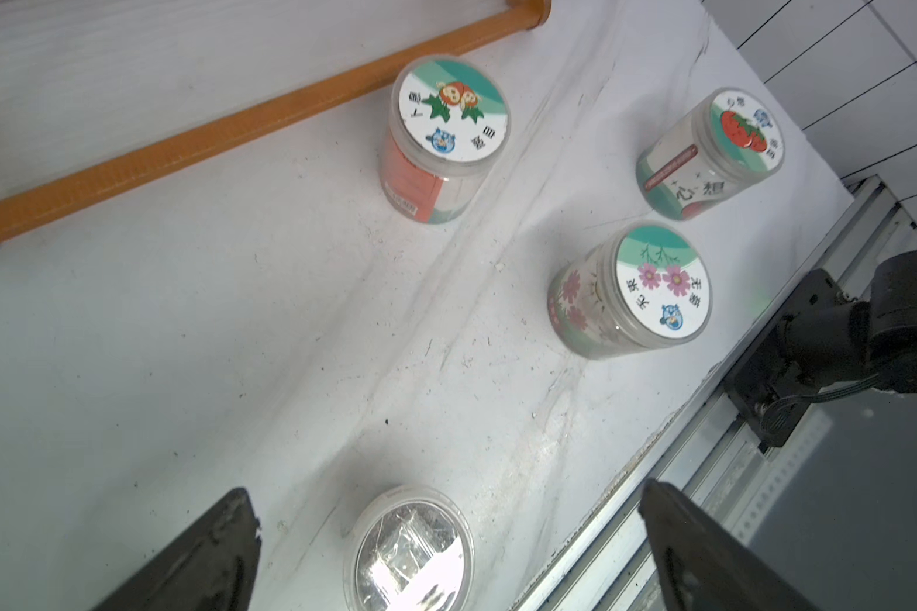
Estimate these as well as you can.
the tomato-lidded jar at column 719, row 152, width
about 2.9 inches

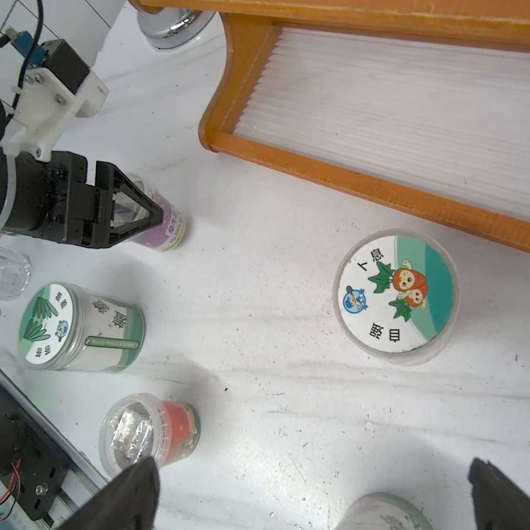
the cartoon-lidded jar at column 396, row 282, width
about 3.2 inches

